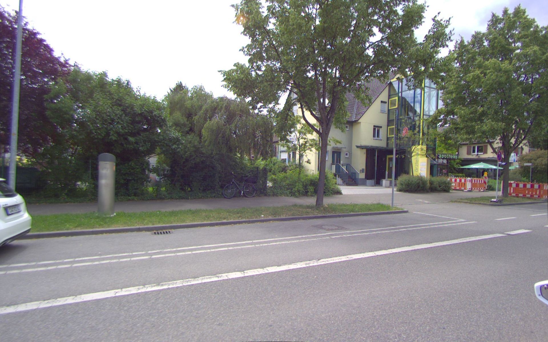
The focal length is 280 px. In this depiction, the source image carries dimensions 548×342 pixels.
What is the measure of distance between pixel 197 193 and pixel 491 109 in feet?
54.8

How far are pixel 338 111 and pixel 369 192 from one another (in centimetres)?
737

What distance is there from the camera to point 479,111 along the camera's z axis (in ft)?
56.4

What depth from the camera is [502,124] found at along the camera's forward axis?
15983 mm

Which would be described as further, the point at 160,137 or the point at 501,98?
the point at 501,98

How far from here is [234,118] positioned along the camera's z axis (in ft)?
41.2

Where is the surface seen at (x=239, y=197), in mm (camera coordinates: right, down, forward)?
(-1657, 1089, 12876)

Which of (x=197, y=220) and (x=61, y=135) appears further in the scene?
(x=61, y=135)

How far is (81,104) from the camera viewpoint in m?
11.6

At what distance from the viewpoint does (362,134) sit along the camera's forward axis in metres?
28.1

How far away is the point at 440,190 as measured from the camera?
68.6 ft

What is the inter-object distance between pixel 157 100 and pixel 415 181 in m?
17.6

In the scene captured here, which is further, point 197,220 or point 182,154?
point 182,154

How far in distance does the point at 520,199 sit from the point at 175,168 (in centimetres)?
2007

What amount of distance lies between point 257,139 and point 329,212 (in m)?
7.74

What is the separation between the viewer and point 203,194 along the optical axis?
12.9 m

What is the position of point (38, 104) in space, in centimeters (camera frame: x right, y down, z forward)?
(-894, -249, 1059)

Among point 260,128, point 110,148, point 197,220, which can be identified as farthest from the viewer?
point 260,128

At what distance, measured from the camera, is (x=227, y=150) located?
14446 millimetres

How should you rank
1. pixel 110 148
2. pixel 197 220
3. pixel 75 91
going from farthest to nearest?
pixel 110 148 → pixel 75 91 → pixel 197 220

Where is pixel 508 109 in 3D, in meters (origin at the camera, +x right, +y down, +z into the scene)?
(13.57, -3.55, 16.39)

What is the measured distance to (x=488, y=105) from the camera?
52.3 feet

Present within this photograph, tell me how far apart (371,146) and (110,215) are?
25.4m
